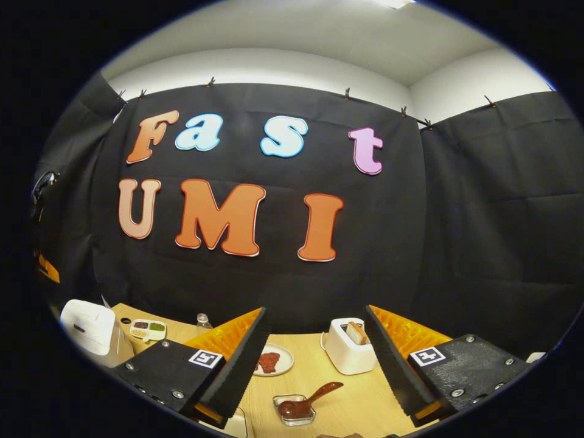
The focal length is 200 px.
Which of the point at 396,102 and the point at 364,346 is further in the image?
the point at 396,102

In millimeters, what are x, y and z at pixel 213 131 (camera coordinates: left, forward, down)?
(365, 746, -444)

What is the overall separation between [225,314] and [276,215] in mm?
537

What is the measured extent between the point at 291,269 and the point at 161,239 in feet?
1.91

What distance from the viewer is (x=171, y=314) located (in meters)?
0.69

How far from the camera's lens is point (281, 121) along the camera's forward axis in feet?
2.58

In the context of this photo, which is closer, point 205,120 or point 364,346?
point 364,346

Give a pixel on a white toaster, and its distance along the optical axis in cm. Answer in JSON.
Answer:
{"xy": [348, 353], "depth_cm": 38.8}

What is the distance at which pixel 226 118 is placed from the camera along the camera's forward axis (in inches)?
29.74

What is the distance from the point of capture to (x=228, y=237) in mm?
739

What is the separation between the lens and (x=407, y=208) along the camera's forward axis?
83.6 centimetres

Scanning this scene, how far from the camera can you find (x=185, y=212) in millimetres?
719

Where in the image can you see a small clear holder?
(291, 414)

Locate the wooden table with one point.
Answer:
(350, 401)

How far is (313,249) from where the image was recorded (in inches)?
30.59

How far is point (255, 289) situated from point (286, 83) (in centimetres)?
129.0

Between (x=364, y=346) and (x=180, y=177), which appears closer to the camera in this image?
(x=364, y=346)

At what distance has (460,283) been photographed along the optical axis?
536 millimetres

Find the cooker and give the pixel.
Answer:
(87, 325)

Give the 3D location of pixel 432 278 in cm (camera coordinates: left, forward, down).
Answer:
(-64.1, 68.8, 31.5)

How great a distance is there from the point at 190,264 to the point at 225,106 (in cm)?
82.4

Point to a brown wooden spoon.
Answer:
(313, 396)
